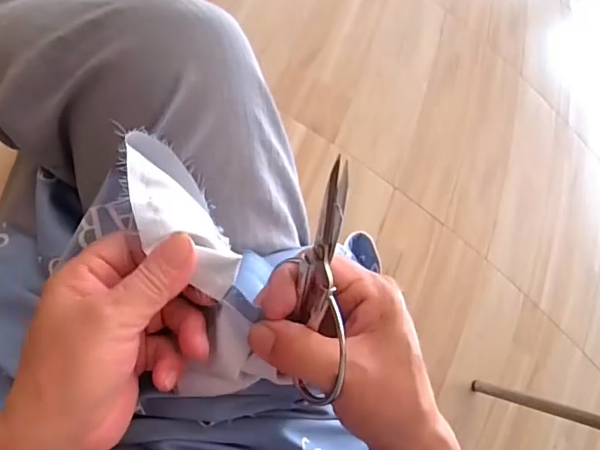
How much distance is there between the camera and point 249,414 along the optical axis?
308mm

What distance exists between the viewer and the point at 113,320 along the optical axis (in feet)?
0.691

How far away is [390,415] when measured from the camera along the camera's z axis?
24.5 cm

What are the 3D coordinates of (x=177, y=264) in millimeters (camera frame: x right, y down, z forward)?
(-54, 17, 230)

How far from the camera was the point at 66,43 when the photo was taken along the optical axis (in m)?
0.288

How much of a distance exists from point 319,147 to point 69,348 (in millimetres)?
886

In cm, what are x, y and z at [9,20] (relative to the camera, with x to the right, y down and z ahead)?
(-19.1, -15.8, 31.8)

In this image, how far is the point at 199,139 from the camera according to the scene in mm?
286

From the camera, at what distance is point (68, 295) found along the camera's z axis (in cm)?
21.4

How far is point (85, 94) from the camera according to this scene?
0.286 metres

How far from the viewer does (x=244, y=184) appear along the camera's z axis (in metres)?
0.306

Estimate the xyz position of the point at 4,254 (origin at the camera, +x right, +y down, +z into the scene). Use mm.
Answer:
(-203, 16, 326)

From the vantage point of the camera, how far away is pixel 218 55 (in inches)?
11.18
